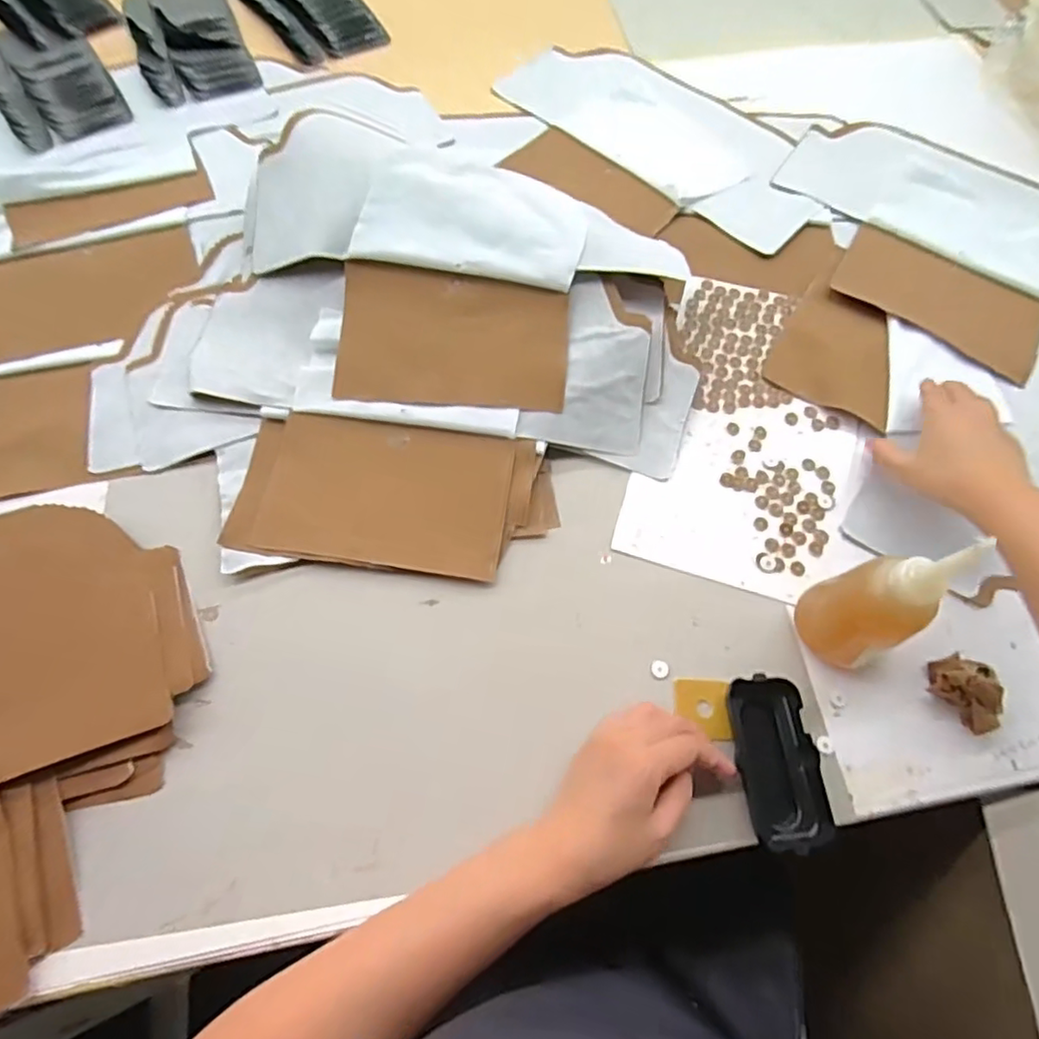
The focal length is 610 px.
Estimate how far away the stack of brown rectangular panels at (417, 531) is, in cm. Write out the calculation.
Edges: (219, 490), (556, 503)
Physical size ≈ 28.7 cm
Size in pixels = √((556 − 219)² + (503 − 490)²) = 337 px
Depth = focal length × physical size / size in pixels = 610 × 28.7 / 337 = 51.9 cm
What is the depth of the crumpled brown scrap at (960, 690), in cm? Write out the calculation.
Edges: (930, 661), (998, 727)
Physical size ≈ 6.9 cm
Size in pixels = √((998 − 930)² + (727 − 661)²) = 95 px
Depth = focal length × physical size / size in pixels = 610 × 6.9 / 95 = 44.3 cm
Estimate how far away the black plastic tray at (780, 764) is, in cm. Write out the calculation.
Edges: (756, 675), (801, 855)
Physical size ≈ 12.9 cm
Size in pixels = √((801 − 756)² + (855 − 675)²) = 186 px
Depth = focal length × physical size / size in pixels = 610 × 12.9 / 186 = 42.3 cm
